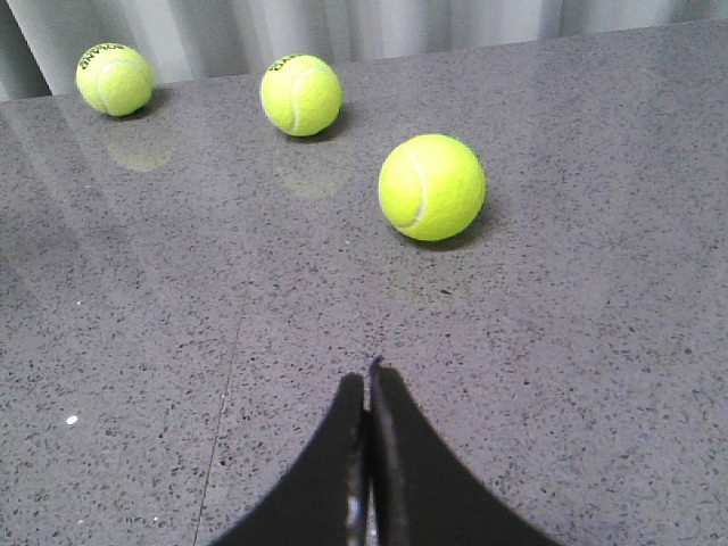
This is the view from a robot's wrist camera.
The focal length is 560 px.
<question>What depth would a depth sensor at the camera report for point 108,491?</question>
<answer>255 mm.</answer>
<question>please estimate depth for point 19,257</question>
<answer>404 mm.</answer>
<question>Point 179,247 nearer to the lens than point 639,353?</question>
<answer>No.</answer>
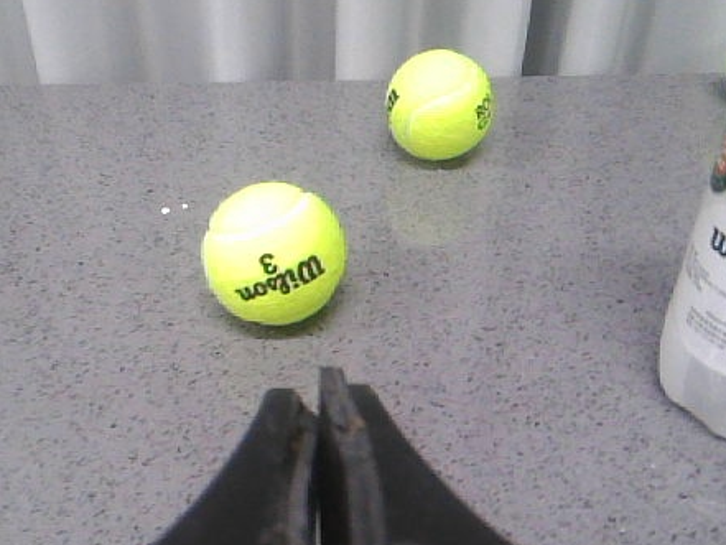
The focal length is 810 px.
<question>What depth would a depth sensor at the camera report for point 358,540?</question>
<answer>77 mm.</answer>
<question>please estimate depth for point 74,447</question>
<answer>327 mm.</answer>
<question>Point 524,275 nearer to the lens than point 193,483?</question>
<answer>No.</answer>
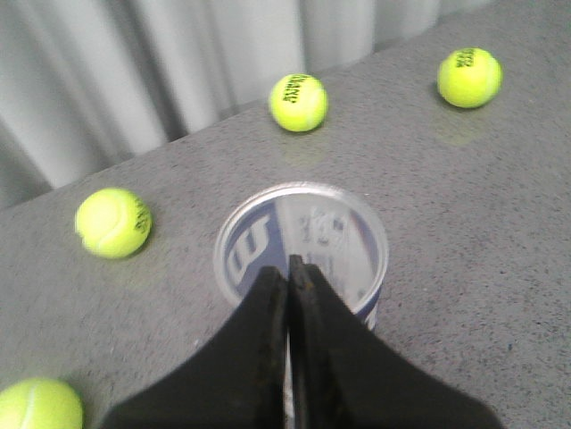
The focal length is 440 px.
<question>What depth would a depth sensor at the camera report for point 286,82?</question>
<answer>497 mm.</answer>
<question>please estimate depth for point 340,343</question>
<answer>75 mm.</answer>
<question>Point 548,318 nearer to the lens than point 155,275?</question>
<answer>Yes.</answer>
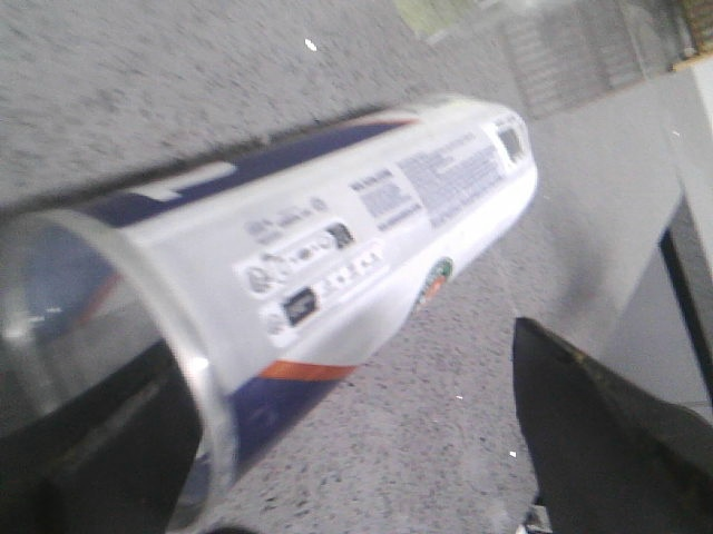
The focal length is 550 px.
<question>What depth would a depth sensor at the camera report for point 660,434?</question>
<answer>73 mm.</answer>
<question>please estimate depth for point 461,448</question>
<answer>272 mm.</answer>
<question>Point 435,407 nearer to the lens than point 290,241?</question>
<answer>No.</answer>
